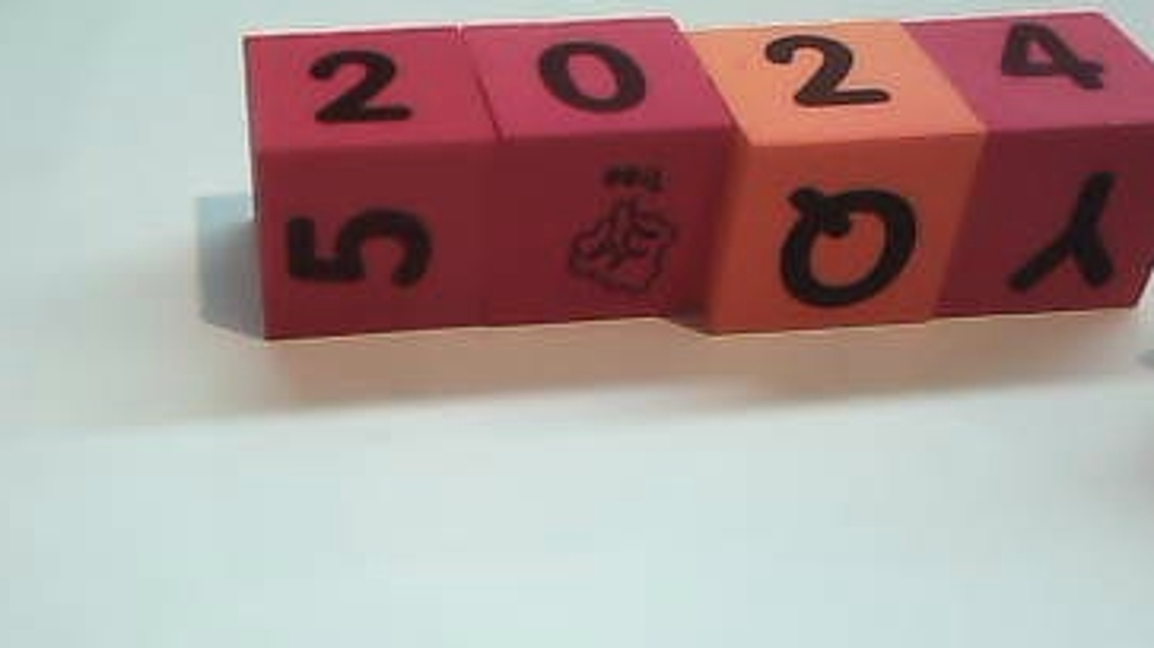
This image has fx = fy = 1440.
With a horizontal ruler's zero at the left edge of the photo, which has the smaller reading, the orange block located at 859,141 or the pinkish-red block located at 611,115? Format: JSON Answer: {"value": "the pinkish-red block"}
If the orange block located at 859,141 were spun around to face directly away from the pinkish-red block located at 611,115, which side of the picture would it be facing, right or left? Format: JSON Answer: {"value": "right"}
